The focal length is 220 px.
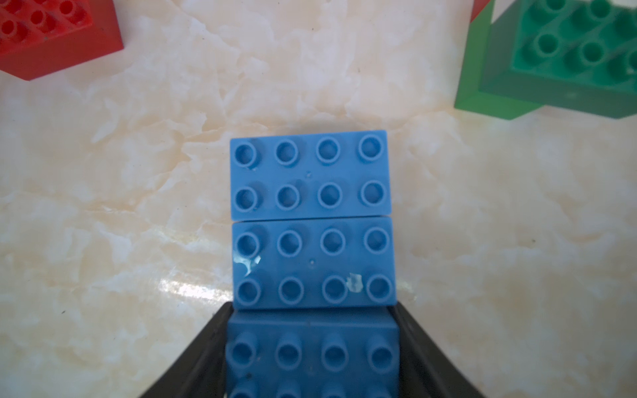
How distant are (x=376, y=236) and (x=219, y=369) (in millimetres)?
71

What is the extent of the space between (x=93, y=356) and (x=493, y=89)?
247 millimetres

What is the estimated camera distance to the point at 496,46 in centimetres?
10.0

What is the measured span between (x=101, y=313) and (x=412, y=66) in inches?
8.81

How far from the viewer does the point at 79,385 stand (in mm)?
125

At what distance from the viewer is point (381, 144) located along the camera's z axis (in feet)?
0.27

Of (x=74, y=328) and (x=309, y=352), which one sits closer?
(x=309, y=352)

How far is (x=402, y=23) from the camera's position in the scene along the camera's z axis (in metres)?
0.13

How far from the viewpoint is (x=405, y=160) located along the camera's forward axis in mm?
127

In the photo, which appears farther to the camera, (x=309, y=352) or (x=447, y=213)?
(x=447, y=213)

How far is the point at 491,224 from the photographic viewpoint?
0.12 metres

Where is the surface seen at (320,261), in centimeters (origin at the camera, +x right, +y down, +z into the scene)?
(0.3, 2.3, 8.2)

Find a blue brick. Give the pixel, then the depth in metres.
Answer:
(312, 355), 0.078 metres

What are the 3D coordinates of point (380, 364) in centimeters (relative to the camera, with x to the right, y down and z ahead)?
(2.4, 5.5, 7.7)

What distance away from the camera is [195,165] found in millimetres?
131

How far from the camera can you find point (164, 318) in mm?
126

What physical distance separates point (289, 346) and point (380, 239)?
4.8cm
